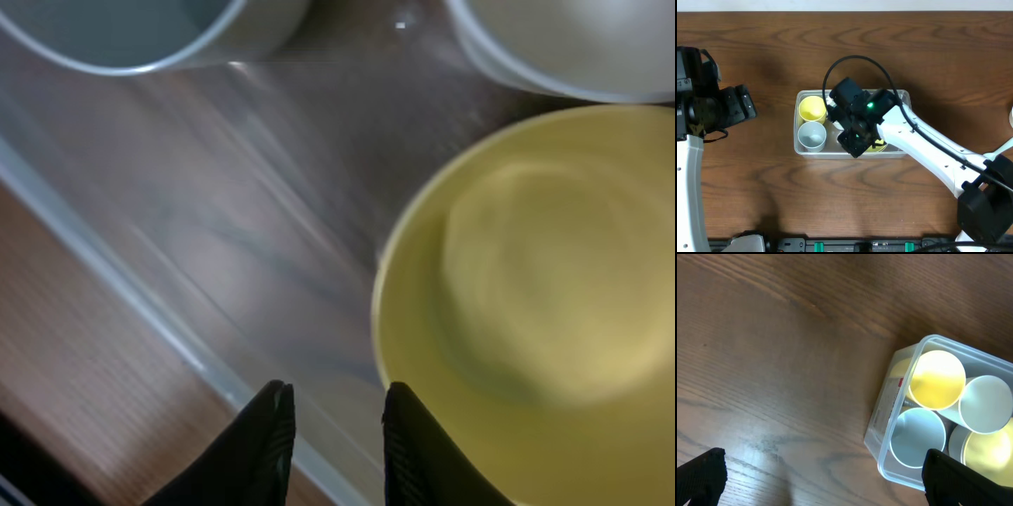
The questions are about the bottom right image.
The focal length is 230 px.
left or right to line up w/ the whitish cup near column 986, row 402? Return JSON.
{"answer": "right"}
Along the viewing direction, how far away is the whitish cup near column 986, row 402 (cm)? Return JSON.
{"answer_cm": 29.6}
